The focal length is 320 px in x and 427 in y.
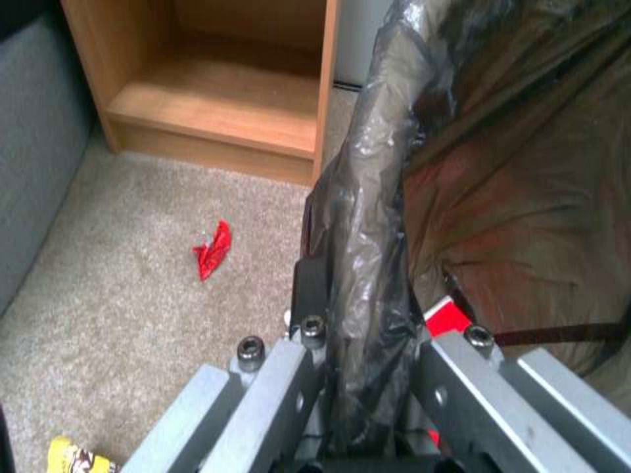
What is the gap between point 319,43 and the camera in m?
0.737

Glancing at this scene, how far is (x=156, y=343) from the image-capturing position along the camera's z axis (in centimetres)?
43.2

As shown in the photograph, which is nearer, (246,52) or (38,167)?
(38,167)

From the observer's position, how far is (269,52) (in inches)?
28.54

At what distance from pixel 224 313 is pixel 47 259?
0.274m

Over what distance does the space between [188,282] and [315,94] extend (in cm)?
36.8

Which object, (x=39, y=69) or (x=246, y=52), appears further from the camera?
(x=246, y=52)

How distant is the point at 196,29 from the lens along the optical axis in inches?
29.23

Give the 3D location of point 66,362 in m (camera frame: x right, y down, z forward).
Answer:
(-0.315, 0.116, 0.407)

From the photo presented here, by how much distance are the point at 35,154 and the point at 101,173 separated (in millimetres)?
129

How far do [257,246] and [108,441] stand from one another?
0.885 ft

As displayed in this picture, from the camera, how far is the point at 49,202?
0.483 m

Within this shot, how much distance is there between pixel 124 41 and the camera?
1.883 feet

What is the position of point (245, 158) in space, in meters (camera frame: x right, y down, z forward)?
(-0.126, -0.112, 0.589)

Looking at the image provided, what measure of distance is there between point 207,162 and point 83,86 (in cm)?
22.9

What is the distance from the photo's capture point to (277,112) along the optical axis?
60.8 centimetres

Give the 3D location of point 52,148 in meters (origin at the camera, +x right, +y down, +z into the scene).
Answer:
(-0.391, -0.104, 0.478)

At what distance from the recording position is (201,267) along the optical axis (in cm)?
49.2

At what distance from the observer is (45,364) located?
0.403 m

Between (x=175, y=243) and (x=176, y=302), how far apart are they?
0.285 feet
